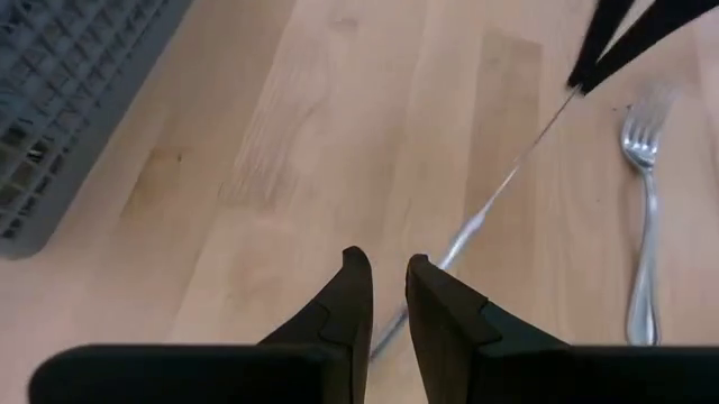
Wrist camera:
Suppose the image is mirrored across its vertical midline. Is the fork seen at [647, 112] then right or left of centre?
left

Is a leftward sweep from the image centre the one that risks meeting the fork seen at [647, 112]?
no

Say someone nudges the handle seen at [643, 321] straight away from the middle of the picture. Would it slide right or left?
right

